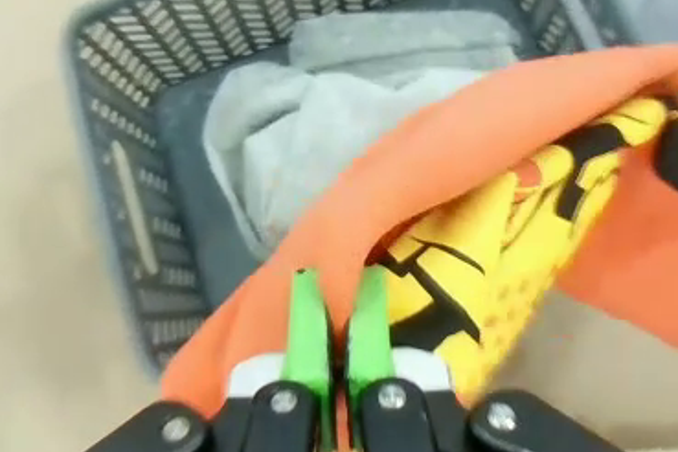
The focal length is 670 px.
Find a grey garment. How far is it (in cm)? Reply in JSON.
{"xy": [283, 127], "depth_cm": 36.9}
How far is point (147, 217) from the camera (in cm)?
38.4
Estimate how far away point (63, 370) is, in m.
0.427
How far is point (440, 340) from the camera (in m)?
0.155
